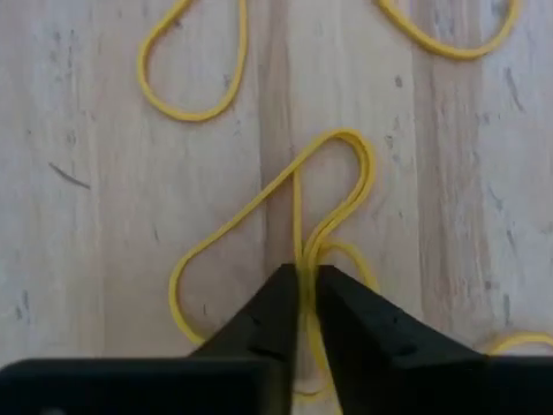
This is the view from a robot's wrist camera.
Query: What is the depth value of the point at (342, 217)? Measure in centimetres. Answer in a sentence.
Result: The point at (342, 217) sits 10.1 centimeters from the camera.
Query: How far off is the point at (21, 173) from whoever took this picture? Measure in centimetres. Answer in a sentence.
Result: The camera is separated from the point at (21, 173) by 9.7 centimeters.
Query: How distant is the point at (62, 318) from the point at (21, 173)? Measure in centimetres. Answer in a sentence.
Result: The point at (21, 173) and the point at (62, 318) sit about 4.0 centimeters from each other.
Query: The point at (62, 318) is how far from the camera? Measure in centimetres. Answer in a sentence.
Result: The z-distance from the camera to the point at (62, 318) is 9.7 centimeters.
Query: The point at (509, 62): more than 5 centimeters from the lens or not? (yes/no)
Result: yes
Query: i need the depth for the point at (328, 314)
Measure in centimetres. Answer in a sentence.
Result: The z-distance from the camera to the point at (328, 314) is 8.9 centimeters.
